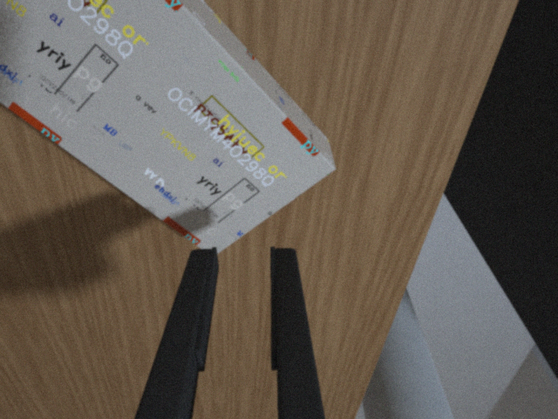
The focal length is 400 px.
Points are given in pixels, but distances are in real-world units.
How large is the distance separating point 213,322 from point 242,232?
4.34 inches

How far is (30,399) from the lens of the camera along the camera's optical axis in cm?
32.5

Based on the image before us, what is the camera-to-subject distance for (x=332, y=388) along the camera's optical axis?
12.77 inches

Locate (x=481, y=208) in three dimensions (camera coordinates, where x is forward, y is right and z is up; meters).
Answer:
(0.799, 0.405, 0.003)

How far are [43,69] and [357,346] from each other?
9.97 inches

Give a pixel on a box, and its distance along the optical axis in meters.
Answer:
(161, 109), 0.150 meters

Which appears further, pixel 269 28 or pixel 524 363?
pixel 524 363

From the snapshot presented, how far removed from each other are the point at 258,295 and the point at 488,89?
0.75m

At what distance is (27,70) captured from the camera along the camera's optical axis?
0.14 meters

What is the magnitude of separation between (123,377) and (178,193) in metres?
0.21

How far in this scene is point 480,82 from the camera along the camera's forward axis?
0.574 feet

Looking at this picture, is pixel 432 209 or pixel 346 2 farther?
pixel 432 209

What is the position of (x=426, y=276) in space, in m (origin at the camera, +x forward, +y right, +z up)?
(1.280, 0.473, -0.213)

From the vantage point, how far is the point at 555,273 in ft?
1.96

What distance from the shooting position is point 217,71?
0.14m

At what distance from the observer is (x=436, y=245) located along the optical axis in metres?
1.20

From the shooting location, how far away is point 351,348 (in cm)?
29.2

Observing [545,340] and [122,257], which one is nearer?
[122,257]
